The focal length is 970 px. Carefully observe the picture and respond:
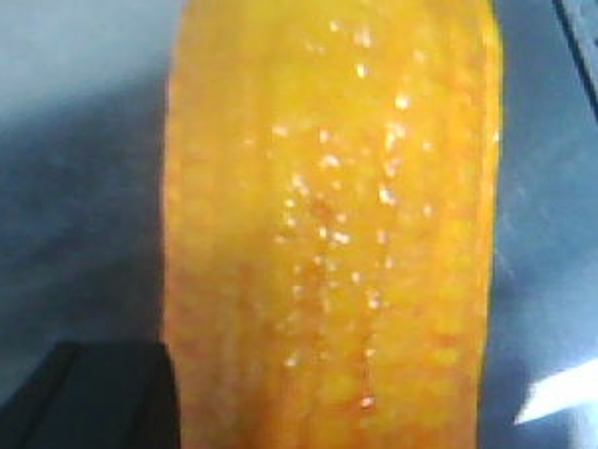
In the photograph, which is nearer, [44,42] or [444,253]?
[444,253]

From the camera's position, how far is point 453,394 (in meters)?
0.128

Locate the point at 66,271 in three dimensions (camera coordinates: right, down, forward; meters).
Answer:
(-0.035, 0.007, 0.156)

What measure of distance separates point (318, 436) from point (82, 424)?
0.110 feet

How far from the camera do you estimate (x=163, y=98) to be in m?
0.161

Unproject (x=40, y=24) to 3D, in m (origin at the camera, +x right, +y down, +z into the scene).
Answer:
(-0.040, -0.032, 0.159)

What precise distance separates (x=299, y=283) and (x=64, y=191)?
53 mm

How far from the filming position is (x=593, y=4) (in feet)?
0.708

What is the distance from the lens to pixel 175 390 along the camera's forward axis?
0.376 ft

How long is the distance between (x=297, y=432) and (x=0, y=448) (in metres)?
0.038

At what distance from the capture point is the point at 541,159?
0.171 meters

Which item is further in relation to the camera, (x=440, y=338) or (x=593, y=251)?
(x=593, y=251)

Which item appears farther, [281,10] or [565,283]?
[565,283]

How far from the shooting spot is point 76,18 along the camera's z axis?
160mm

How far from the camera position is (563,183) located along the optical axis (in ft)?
0.561

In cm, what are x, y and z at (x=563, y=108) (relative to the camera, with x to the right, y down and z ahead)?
(4.8, -2.1, 17.2)

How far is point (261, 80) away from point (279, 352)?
34 mm

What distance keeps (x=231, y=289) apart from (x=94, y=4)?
0.206 feet

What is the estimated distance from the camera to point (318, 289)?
0.396 ft

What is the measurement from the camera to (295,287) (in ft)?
0.396
